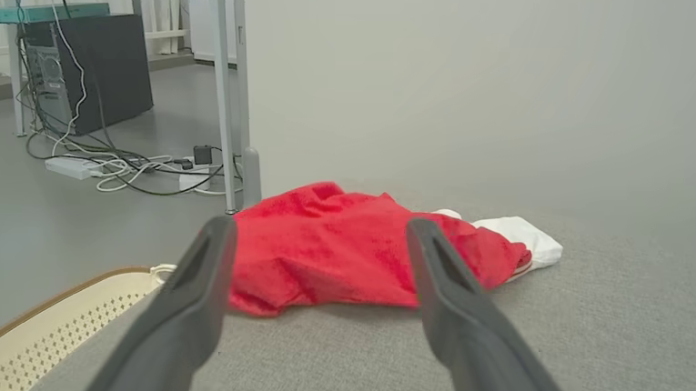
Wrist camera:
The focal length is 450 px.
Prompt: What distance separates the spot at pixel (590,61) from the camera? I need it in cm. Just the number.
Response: 67.8

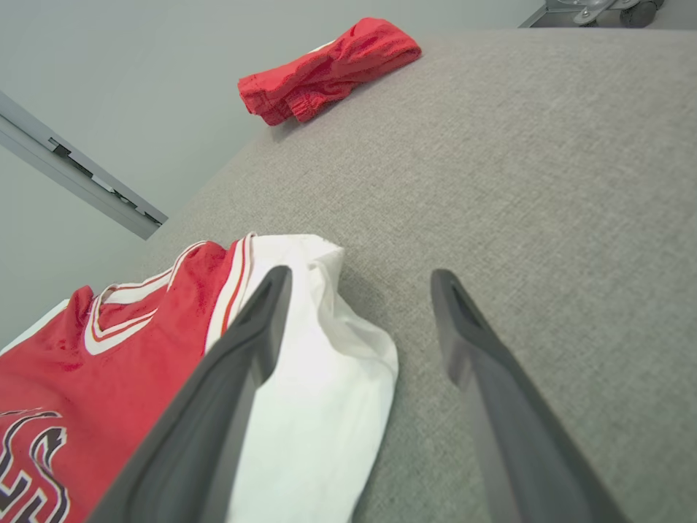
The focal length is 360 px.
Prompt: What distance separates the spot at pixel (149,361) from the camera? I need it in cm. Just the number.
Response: 21.0

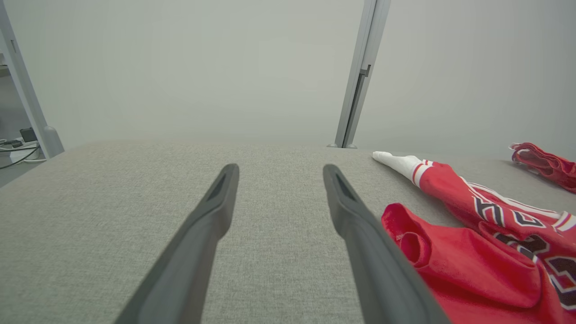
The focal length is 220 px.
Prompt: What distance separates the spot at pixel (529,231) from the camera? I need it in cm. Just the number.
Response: 18.9

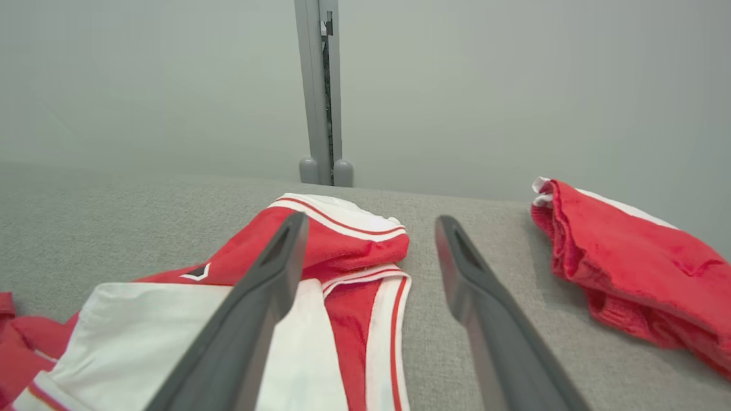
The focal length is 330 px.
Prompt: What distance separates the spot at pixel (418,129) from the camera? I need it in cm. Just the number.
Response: 57.4

